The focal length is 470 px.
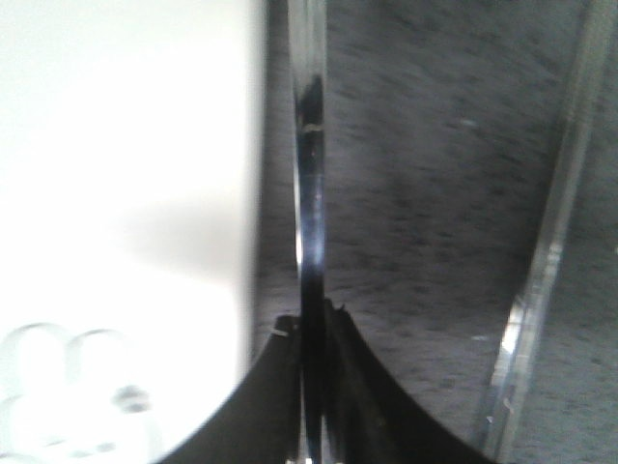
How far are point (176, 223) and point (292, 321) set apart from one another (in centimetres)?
7.2

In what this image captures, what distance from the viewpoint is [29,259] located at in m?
0.167

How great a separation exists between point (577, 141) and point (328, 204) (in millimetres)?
86

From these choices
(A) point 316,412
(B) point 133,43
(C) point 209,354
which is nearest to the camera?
(A) point 316,412

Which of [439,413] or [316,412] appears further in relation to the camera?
[439,413]

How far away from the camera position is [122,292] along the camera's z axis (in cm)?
17.0

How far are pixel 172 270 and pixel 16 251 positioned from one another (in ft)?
0.176

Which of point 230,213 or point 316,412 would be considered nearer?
point 316,412

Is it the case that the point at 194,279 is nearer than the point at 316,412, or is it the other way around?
the point at 316,412

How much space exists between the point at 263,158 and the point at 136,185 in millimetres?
44

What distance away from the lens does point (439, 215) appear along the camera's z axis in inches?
6.52

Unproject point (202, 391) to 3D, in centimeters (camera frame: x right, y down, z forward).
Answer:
(-3.9, 6.4, 17.8)

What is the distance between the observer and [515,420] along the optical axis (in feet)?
0.599

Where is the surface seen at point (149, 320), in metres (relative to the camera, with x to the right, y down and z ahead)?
(-0.056, 0.036, 0.172)

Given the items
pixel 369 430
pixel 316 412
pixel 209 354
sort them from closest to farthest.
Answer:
1. pixel 369 430
2. pixel 316 412
3. pixel 209 354

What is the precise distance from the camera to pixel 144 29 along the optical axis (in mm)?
150

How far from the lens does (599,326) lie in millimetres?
174

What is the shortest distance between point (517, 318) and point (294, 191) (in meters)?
0.093

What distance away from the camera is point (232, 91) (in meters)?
0.154

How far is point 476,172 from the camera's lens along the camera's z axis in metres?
0.162

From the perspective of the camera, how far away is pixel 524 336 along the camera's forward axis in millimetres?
175

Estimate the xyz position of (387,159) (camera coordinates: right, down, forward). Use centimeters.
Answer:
(2.8, -2.1, 16.2)

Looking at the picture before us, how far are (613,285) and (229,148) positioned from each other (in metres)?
0.144
